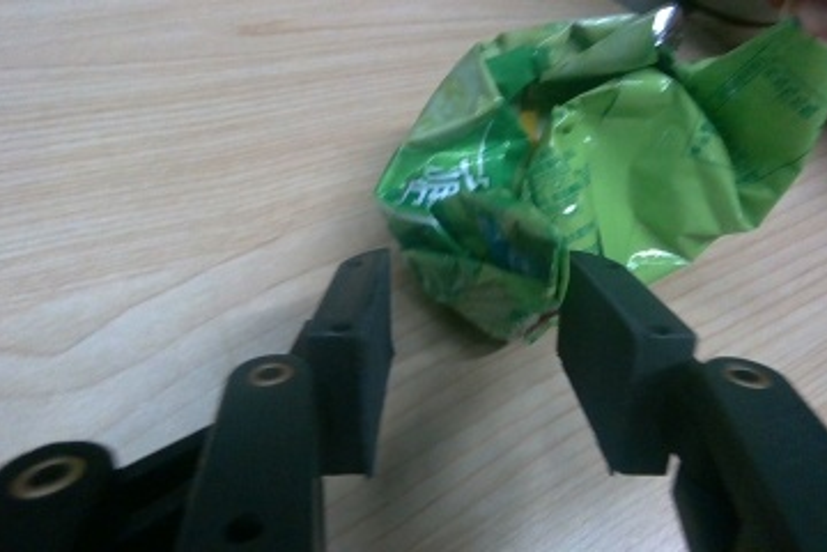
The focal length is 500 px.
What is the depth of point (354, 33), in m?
0.192
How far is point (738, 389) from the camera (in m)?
0.064
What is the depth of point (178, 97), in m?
0.161
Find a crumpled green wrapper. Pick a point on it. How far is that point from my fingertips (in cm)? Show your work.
Where the fingertips would meet: at (474, 309), depth ≈ 11.4 cm
Crumpled green wrapper: at (589, 173), depth ≈ 10.1 cm
Ahead = object depth − fingertip depth = 10.1 − 11.4 = -1.3 cm
Right of the fingertips ≈ 2.2 cm
Down from the fingertips ≈ -2.8 cm
Distance = √(ahead² + right² + down²) = √((-1.3)² + 2.2² + (-2.8)²) = 3.8 cm
